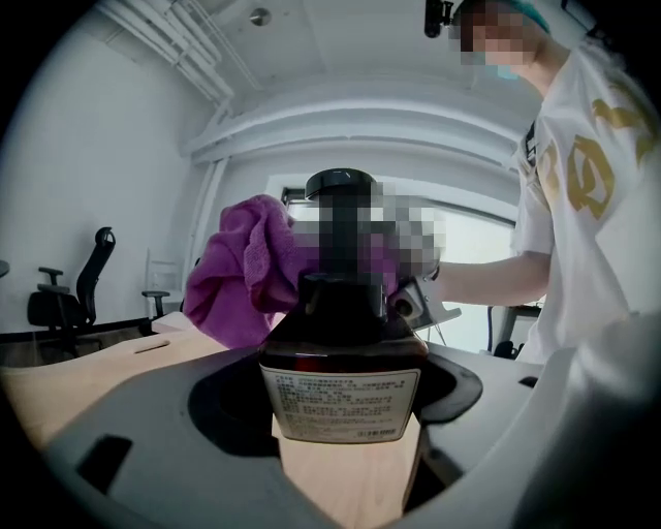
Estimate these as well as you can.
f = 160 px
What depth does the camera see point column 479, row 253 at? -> 122.6 cm
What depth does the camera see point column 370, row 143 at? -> 106.1 cm
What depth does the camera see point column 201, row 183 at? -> 141.1 cm
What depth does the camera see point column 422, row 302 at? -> 13.7 cm
